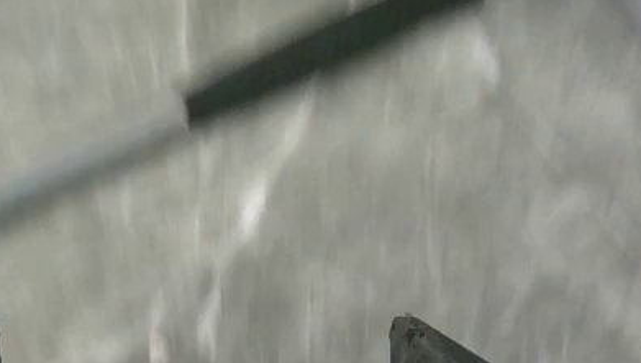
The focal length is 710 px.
Work out how far the hammer at (x=166, y=124) is from pixel (x=543, y=161). [cm]
12.8
How far does the hammer at (x=166, y=124) lie from the point of view of this shot in cm?
23.9
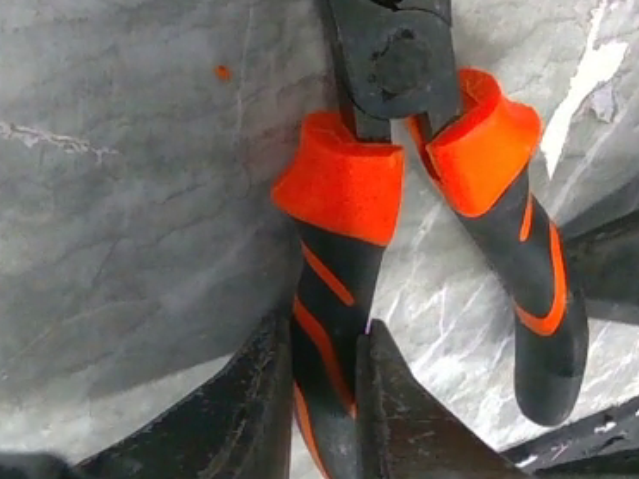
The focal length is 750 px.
Work out how far pixel (x=272, y=149) is from the pliers at (x=386, y=31). [cm]
3.1
How far does pixel (x=205, y=459) lie from the point of view of this shot in cm?
7.8
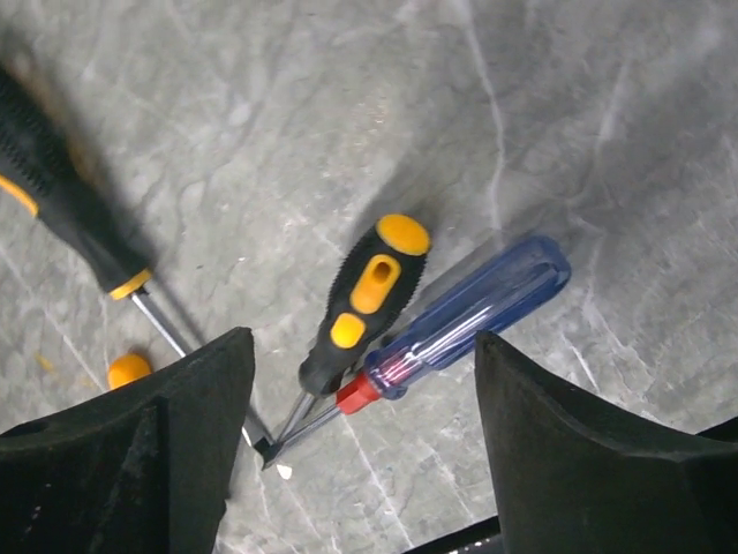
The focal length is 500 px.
Work out how far the black-and-yellow screwdriver at (x=366, y=291) is from the blue-handled screwdriver at (x=474, y=302). [cm]
3.5
How far does the blue-handled screwdriver at (x=474, y=302) lie from the point of view of this shot in cm?
16.0
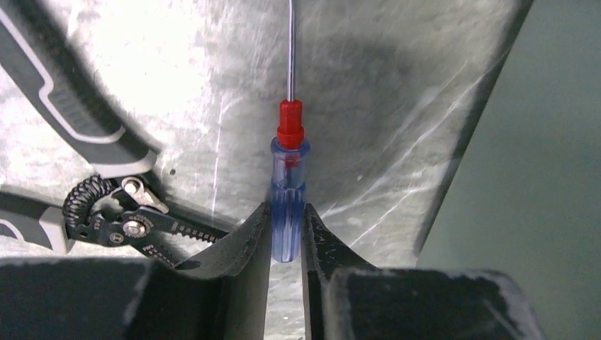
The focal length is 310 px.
Work out how far pixel (x=578, y=268) is from the screwdriver at (x=288, y=170). [cm]
9.7
How far does the screwdriver at (x=288, y=170) lie from the point of view of this shot in cm?
12.8
